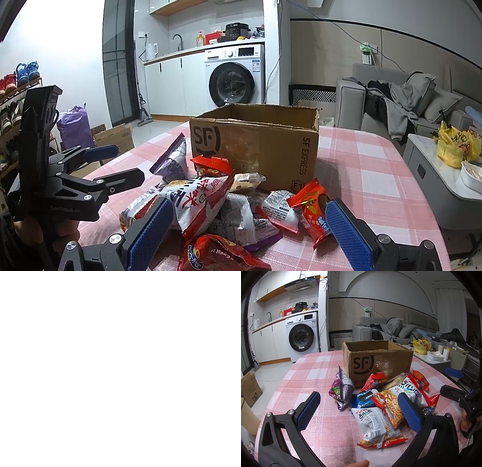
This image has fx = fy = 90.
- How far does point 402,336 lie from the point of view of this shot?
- 2297 mm
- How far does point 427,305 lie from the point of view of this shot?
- 2626 mm
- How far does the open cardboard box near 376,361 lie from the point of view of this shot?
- 303 mm
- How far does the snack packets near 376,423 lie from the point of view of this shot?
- 135 mm
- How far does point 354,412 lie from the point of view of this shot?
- 175 mm
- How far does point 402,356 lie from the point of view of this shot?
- 310 mm
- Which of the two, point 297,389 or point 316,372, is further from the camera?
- point 316,372
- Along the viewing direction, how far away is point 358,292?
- 2073 mm
